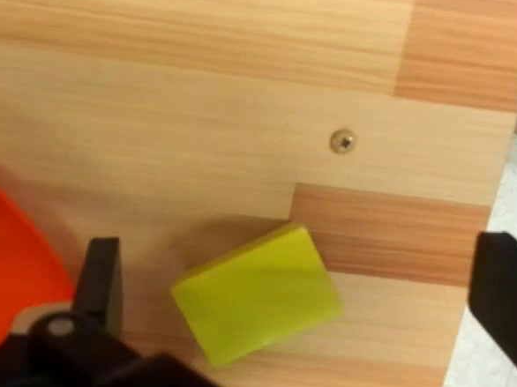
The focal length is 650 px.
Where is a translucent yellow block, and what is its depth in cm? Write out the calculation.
Pixel: (254, 295)
Edge pixels: (190, 327), (323, 264)
Size in pixels = √((323 − 190)² + (327 − 264)²) = 147 px
True size ≈ 4.5 cm
Depth = focal length × true size / size in pixels = 650 × 4.5 / 147 = 19.9 cm
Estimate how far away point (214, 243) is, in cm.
21.7
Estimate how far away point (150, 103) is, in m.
0.204
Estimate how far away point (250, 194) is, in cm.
21.2
